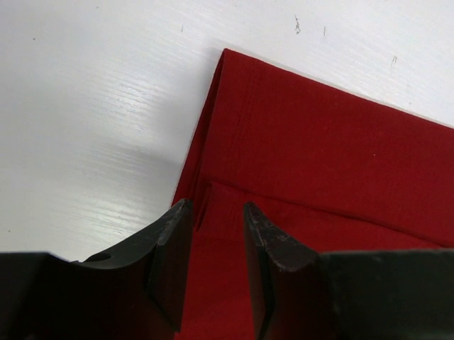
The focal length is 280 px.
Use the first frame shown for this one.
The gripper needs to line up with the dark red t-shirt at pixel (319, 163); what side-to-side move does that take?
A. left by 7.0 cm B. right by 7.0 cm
B
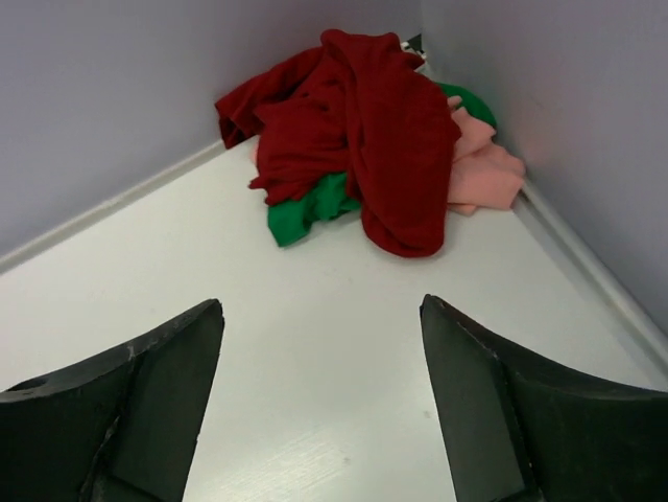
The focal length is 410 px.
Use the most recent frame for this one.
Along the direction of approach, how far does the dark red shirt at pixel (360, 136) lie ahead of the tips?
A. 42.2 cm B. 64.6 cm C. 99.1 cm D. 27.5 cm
D
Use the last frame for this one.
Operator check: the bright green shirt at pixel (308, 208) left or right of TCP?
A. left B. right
A
